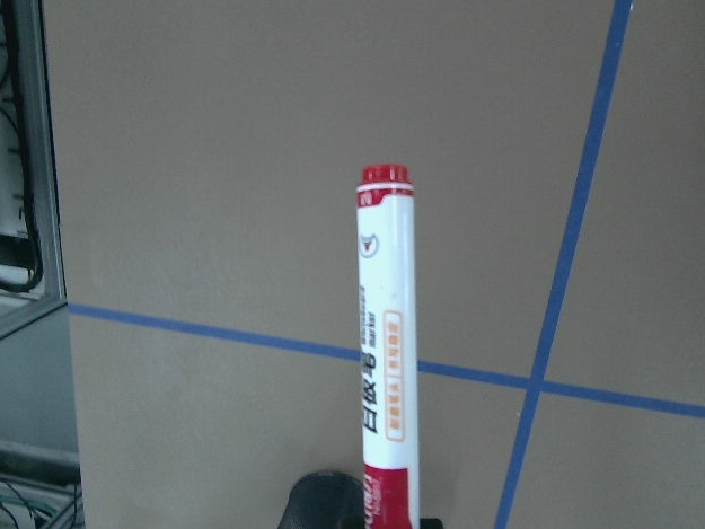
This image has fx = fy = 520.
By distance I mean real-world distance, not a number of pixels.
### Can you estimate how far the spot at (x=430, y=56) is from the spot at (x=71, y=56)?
Approx. 25.1 cm.

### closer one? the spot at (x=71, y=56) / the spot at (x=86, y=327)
The spot at (x=71, y=56).

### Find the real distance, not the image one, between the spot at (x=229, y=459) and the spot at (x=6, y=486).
Approx. 73.8 cm.

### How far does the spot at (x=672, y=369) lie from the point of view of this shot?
Approx. 40.4 cm.

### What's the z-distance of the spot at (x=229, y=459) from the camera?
Approx. 52.6 cm.

